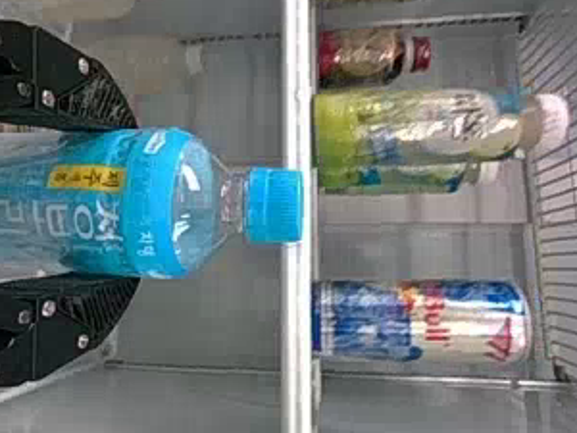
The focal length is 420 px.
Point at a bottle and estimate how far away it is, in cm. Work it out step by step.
Location: (120, 203)
Endpoints: (112, 131), (112, 274)
Apparent size = 274 - 131 = 143 px
True size: about 5.7 cm
Depth = focal length * true size / apparent size = 420 * 5.7 / 143 = 16.7 cm
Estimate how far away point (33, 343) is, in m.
0.125
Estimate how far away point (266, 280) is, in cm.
57.0
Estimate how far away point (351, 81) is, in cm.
47.6
